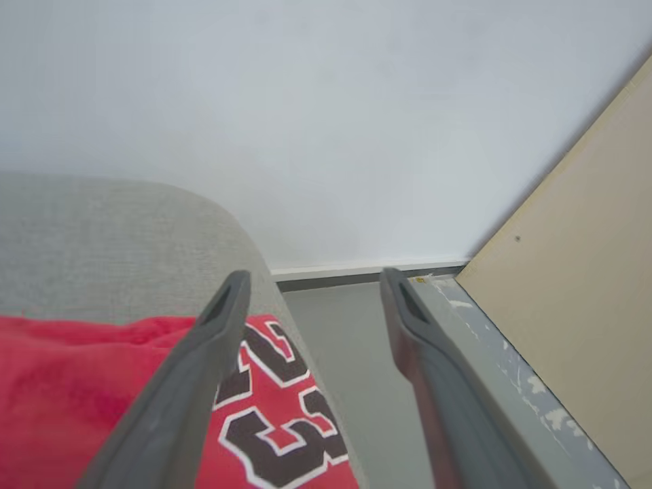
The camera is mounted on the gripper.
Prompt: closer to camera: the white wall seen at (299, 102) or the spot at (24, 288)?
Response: the spot at (24, 288)

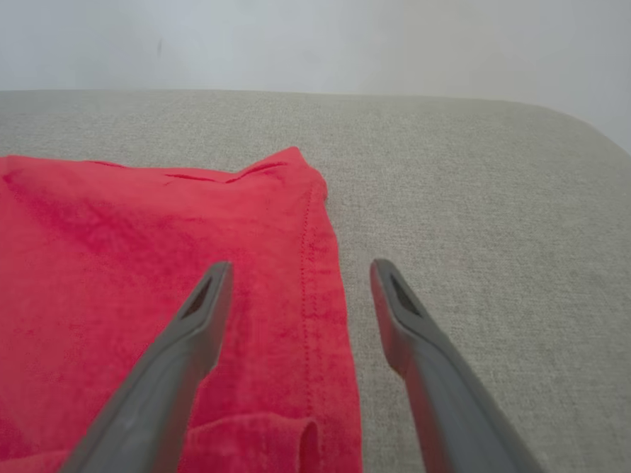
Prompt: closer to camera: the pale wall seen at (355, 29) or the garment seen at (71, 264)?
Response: the garment

